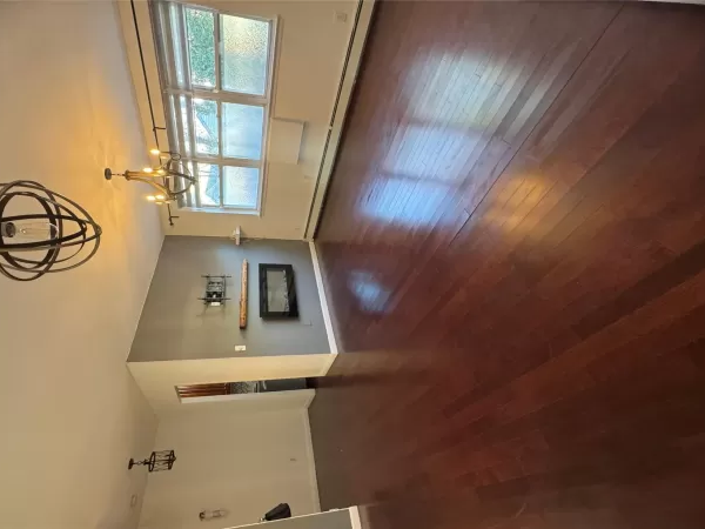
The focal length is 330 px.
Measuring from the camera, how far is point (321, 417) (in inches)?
171

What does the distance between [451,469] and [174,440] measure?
3.85 metres

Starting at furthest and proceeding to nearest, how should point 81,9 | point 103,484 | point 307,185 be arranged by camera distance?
point 307,185
point 103,484
point 81,9

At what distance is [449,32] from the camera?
213cm

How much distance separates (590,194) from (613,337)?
0.51m

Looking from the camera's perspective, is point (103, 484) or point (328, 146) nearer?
point (103, 484)

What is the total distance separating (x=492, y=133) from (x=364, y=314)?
205cm

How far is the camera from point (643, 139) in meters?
1.12

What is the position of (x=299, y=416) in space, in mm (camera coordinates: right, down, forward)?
(-808, 2256, 4918)

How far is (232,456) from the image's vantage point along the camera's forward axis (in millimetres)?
4309

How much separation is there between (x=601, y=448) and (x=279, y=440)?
429cm

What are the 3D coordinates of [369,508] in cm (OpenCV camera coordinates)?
(14, 210, 289)

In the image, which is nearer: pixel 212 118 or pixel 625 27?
pixel 625 27

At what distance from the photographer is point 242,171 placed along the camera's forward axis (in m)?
4.40

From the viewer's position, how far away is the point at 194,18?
9.80 feet

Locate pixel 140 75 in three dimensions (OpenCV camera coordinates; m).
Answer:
(-2.09, -1.85, 3.17)

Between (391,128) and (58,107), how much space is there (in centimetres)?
228

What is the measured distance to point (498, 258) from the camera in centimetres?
167

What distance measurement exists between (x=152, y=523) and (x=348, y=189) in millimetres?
4358

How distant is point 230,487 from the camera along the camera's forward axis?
4.06 m

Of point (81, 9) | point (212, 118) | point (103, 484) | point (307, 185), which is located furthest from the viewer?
point (307, 185)

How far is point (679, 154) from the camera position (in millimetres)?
1033

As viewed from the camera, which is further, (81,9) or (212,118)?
(212,118)
